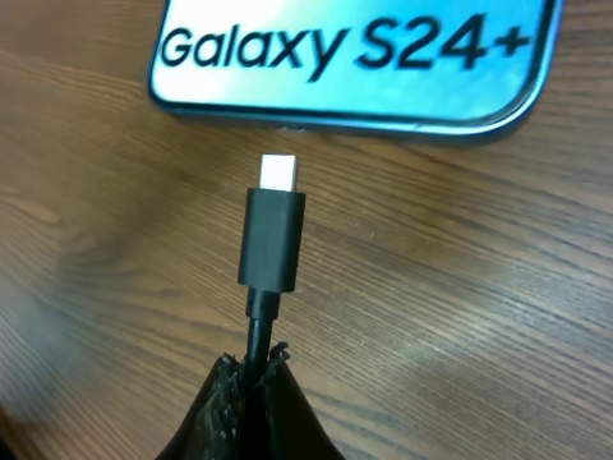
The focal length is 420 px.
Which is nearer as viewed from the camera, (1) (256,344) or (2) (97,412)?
(1) (256,344)

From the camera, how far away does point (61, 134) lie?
0.443 m

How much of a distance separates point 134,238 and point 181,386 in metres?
0.138

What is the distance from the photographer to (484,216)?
0.259 m

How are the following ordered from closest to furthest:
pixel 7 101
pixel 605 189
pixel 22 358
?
pixel 605 189, pixel 22 358, pixel 7 101

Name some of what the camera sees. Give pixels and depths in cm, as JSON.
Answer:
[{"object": "charger", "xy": [272, 237], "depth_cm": 8.0}]

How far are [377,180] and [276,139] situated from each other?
0.091 meters

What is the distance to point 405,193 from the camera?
0.281 meters

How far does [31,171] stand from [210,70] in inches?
10.28

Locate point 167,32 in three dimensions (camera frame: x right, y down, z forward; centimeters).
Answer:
(-13.7, -19.5, 39.4)

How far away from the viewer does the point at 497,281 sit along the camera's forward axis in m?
0.248

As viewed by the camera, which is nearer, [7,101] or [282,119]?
[282,119]

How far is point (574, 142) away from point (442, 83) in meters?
0.083

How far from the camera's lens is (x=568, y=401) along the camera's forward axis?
0.729ft

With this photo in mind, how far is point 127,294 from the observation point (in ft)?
1.134

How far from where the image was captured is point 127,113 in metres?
0.409

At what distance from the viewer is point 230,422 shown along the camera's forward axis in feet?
0.205

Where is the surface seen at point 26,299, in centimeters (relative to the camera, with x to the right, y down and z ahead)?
(-28.7, 7.2, 39.4)
